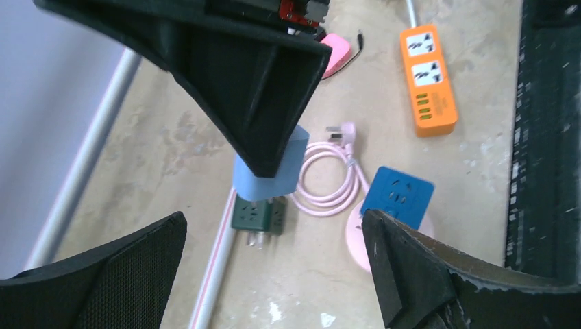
> To make the plug at <289, 179> as far from the camera as the dark green adapter at <257, 216>, which way would the plug at <289, 179> need to move, away from the camera or toward the camera?
away from the camera
> If the dark green adapter at <257, 216> and the plug at <289, 179> were slid sideways until both sat on one line of sight from the camera, which would block the view of the other, the plug at <289, 179> or the dark green adapter at <257, 216>?
the plug
